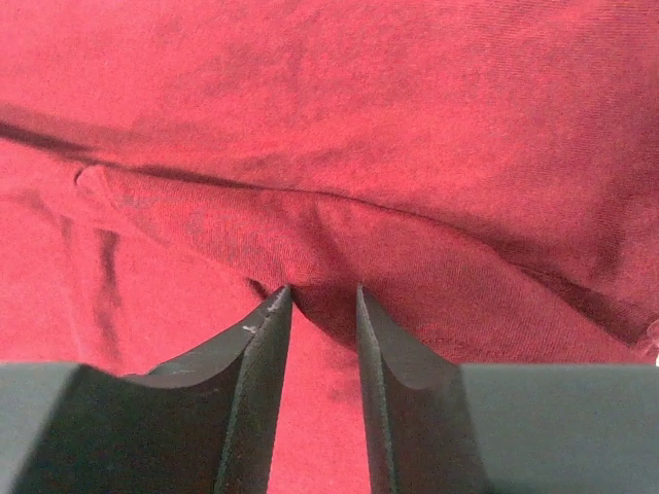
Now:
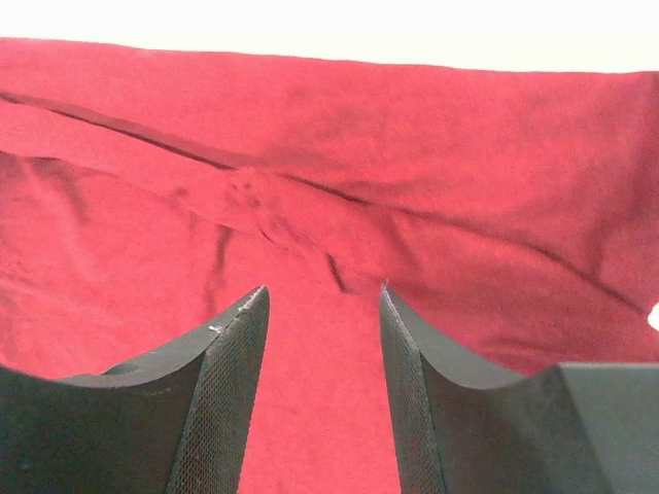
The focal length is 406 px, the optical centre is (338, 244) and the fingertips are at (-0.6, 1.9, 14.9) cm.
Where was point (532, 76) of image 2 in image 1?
out of view
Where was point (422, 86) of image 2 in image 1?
[346, 3]
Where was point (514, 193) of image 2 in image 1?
[488, 153]
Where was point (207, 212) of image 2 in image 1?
[76, 215]
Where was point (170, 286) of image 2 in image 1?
[54, 310]
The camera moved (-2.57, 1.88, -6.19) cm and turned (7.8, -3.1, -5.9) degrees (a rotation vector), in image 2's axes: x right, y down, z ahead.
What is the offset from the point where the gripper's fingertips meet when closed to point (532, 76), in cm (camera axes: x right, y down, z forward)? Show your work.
In image 1: out of view, so can't triangulate
Depth ≈ 19.4 cm
Right of the camera = (x − centre x) × depth ÷ focal length = (532 − 338) × 19.4 ÷ 406 = 9.3 cm
Down from the camera = (y − centre y) × depth ÷ focal length = (76 − 244) × 19.4 ÷ 406 = -8.0 cm
From the fingertips = (right, down, depth) − fingertips = (9.3, -8.0, 19.4) − (-0.6, 1.9, 14.9) = (9.9, -9.9, 4.5) cm
Would the fingertips close on that exact spot? no
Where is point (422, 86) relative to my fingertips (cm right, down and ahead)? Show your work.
In image 1: (346, 3)
Lens distortion: small
Without the rotation = (346, 3) rotated by (-7.8, 3.1, 5.9) degrees = (387, 75)
Parallax in x = 387 − 422 = -35 px
Pixels from centre = 387 − 338 = 49 px
Depth = (focal length × move right − pixels from centre × move ahead) ÷ parallax = (406 × (-2.57) − 49 × (-6.19)) ÷ (-35) = (-1043.42 − (-303.31)) ÷ (-35) = -740.11 ÷ (-35) = 21.1 cm
Right of the camera = (x − centre x) × depth ÷ focal length = (422 − 338) × 21.1 ÷ 406 = 4.4 cm
Down from the camera = (y − centre y) × depth ÷ focal length = (86 − 244) × 21.1 ÷ 406 = -8.2 cm
From the fingertips = (right, down, depth) − fingertips = (4.4, -8.2, 21.1) − (-0.6, 1.9, 14.9) = (5.0, -10.1, 6.2) cm
Would the fingertips close on that exact spot? no
